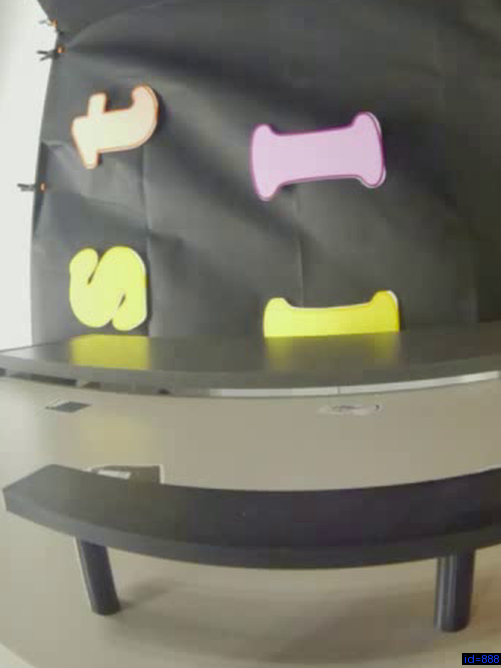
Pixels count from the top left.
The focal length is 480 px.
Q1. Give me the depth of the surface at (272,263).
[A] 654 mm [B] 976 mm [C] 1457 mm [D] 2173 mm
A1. B

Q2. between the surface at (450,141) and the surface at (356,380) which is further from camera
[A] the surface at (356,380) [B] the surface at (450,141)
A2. B

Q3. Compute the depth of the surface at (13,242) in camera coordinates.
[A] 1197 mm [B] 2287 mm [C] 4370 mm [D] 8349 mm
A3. A

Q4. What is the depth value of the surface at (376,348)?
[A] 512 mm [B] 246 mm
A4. A

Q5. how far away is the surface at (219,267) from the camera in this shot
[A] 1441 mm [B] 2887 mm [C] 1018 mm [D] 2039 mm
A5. C

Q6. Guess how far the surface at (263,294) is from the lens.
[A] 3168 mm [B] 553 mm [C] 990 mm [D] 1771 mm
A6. C

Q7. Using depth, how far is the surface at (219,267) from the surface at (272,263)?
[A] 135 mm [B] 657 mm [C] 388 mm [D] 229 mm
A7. A

